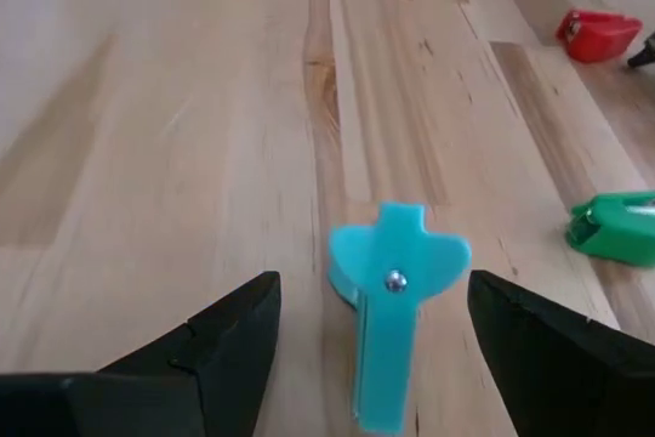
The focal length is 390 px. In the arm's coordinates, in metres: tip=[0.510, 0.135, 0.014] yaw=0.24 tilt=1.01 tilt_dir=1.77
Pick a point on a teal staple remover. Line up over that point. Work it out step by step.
Teal staple remover: pixel (387, 304)
Where the gripper would land: (381, 286)
Error right in the picture ≈ -0.002 m
Error up in the picture ≈ -0.012 m
Picture right, in the arm's axes = (cos(yaw), sin(yaw)) = (cos(0.24), sin(0.24)) = (0.971, 0.238)
Picture up, in the arm's axes = (-sin(yaw), cos(yaw)) = (-0.238, 0.971)
Move = error right × picture right + error up × picture up = -0.002 × (0.971, 0.238) + (-0.012) × (-0.238, 0.971) = (0.001, -0.012) m
New position = tip + move = (0.510, 0.135) + (0.001, -0.012) = (0.511, 0.123) m
Distance to move = √(0.001² + (-0.012)²) = 0.012 m
Lined up before the move (within 0.02 m)? 0.012 < 0.02, so yes
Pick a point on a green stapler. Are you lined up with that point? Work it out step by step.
Green stapler: pixel (633, 226)
Where the gripper would land: (381, 286)
Error right in the picture ≈ 0.089 m
Error up in the picture ≈ 0.028 m
Picture right, in the arm's axes = (cos(yaw), sin(yaw)) = (cos(0.24), sin(0.24)) = (0.971, 0.238)
Picture up, in the arm's axes = (-sin(yaw), cos(yaw)) = (-0.238, 0.971)
Move = error right × picture right + error up × picture up = 0.089 × (0.971, 0.238) + 0.028 × (-0.238, 0.971) = (0.080, 0.048) m
New position = tip + move = (0.510, 0.135) + (0.080, 0.048) = (0.590, 0.183) m
Distance to move = √(0.080² + 0.048²) = 0.093 m
Lined up (within 0.02 m)? 0.093 ≥ 0.02, so no
